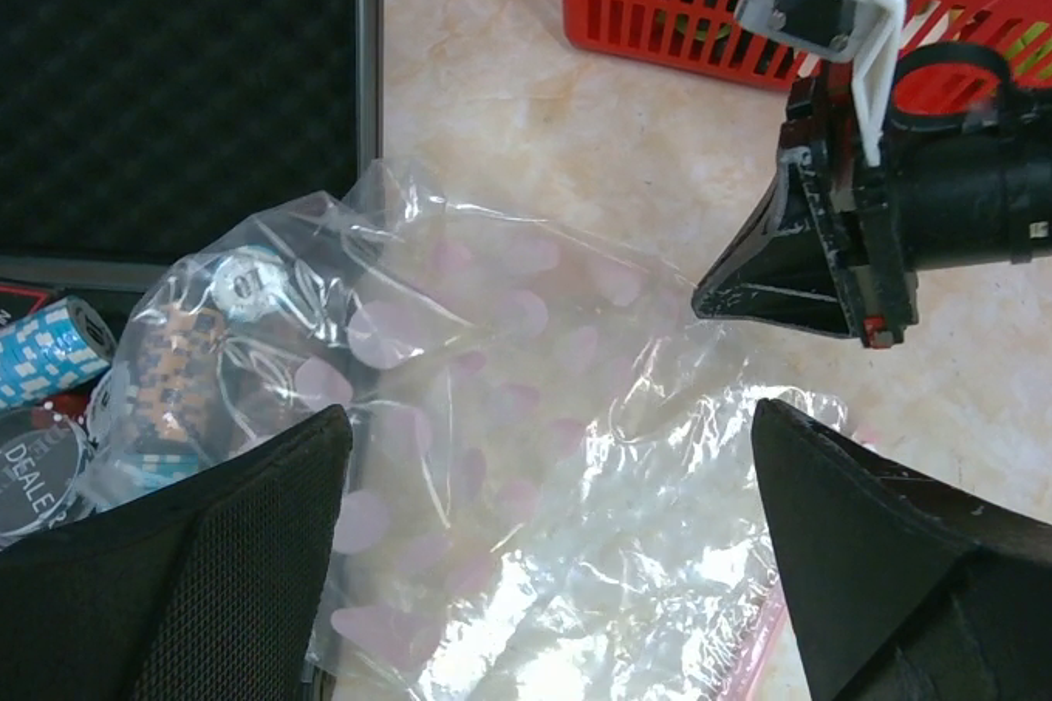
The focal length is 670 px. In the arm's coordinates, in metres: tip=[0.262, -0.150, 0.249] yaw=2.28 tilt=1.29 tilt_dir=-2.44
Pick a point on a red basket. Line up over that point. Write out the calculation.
Red basket: pixel (647, 5)
Spot straight below the gripper: (535, 541)
Offset right in the image ≈ 0.064 m
Offset up in the image ≈ 0.322 m
Image right, in the arm's axes = (cos(yaw), sin(yaw)) = (cos(2.28), sin(2.28)) = (-0.651, 0.759)
Image up, in the arm's axes = (-sin(yaw), cos(yaw)) = (-0.759, -0.651)
Move = offset right × image right + offset up × image up = 0.064 × (-0.651, 0.759) + 0.322 × (-0.759, -0.651) = (-0.286, -0.161) m
Goal = tip + move = (0.262, -0.150) + (-0.286, -0.161) = (-0.024, -0.311) m
Distance to move = √((-0.286)² + (-0.161)²) = 0.328 m
Already lined up (within 0.02 m)? 0.328 ≥ 0.02, so no
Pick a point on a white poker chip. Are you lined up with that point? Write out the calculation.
White poker chip: pixel (251, 276)
Spot straight below the gripper: (535, 541)
Offset right in the image ≈ -0.150 m
Offset up in the image ≈ 0.121 m
Image right, in the arm's axes = (cos(yaw), sin(yaw)) = (cos(2.28), sin(2.28)) = (-0.651, 0.759)
Image up, in the arm's axes = (-sin(yaw), cos(yaw)) = (-0.759, -0.651)
Move = offset right × image right + offset up × image up = -0.150 × (-0.651, 0.759) + 0.121 × (-0.759, -0.651) = (0.006, -0.193) m
Goal = tip + move = (0.262, -0.150) + (0.006, -0.193) = (0.268, -0.343) m
Distance to move = √(0.006² + (-0.193)²) = 0.193 m
Lined up (within 0.02 m)? 0.193 ≥ 0.02, so no
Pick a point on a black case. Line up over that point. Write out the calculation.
Black case: pixel (132, 98)
Spot straight below the gripper: (535, 541)
Offset right in the image ≈ -0.213 m
Offset up in the image ≈ 0.202 m
Image right, in the arm's axes = (cos(yaw), sin(yaw)) = (cos(2.28), sin(2.28)) = (-0.651, 0.759)
Image up, in the arm's axes = (-sin(yaw), cos(yaw)) = (-0.759, -0.651)
Move = offset right × image right + offset up × image up = -0.213 × (-0.651, 0.759) + 0.202 × (-0.759, -0.651) = (-0.015, -0.293) m
Goal = tip + move = (0.262, -0.150) + (-0.015, -0.293) = (0.247, -0.443) m
Distance to move = √((-0.015)² + (-0.293)²) = 0.293 m
Already lined up (within 0.02 m)? 0.293 ≥ 0.02, so no
